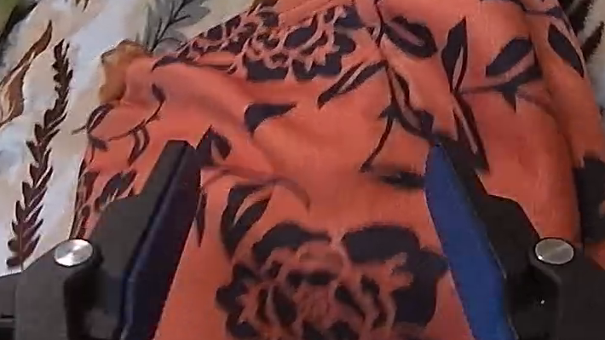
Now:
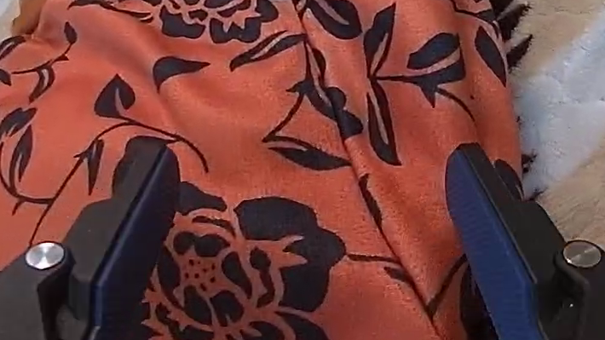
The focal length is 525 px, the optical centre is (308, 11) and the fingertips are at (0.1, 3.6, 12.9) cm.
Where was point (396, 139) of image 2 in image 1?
[486, 149]
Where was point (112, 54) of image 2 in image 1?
[201, 108]
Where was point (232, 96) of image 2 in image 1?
[323, 132]
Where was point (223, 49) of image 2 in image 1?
[309, 88]
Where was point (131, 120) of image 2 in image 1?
[229, 169]
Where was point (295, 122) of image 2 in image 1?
[387, 148]
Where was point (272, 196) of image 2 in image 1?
[374, 223]
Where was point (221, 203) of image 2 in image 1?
[326, 237]
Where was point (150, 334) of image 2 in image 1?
out of view
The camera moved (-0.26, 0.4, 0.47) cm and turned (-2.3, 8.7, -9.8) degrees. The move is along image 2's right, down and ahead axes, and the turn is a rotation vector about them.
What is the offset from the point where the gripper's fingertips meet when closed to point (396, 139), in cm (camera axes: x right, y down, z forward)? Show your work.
In image 1: (486, 149)
Lens distortion: too large to triangulate
Depth by eye ≈ 13.7 cm
Right of the camera = (x - centre x) * depth / focal length = (396 - 308) * 13.7 / 525 = 2.3 cm
Down from the camera = (y - centre y) * depth / focal length = (139 - 11) * 13.7 / 525 = 3.3 cm
From the fingertips = (right, down, depth) - fingertips = (2.3, 3.3, 13.7) - (0.1, 3.6, 12.9) = (2.2, -0.3, 0.8) cm
If I closed now, would that point be between the fingertips? maybe
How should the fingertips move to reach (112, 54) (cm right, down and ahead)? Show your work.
In image 1: (201, 108)
Lens distortion: too large to triangulate
Depth by eye ≈ 20.7 cm
Right of the camera ≈ -8.2 cm
Down from the camera ≈ 1.8 cm
From the fingertips = (right, down, depth) - fingertips = (-8.2, 1.8, 20.7) - (0.1, 3.6, 12.9) = (-8.3, -1.8, 7.8) cm
If I closed now, would that point be between the fingertips? no
